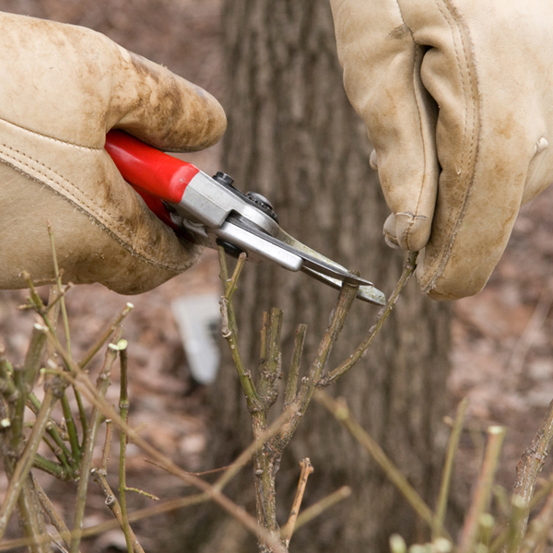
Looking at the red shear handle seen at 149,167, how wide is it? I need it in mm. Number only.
21

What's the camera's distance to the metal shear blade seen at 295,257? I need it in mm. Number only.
411

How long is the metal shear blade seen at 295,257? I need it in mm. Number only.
84

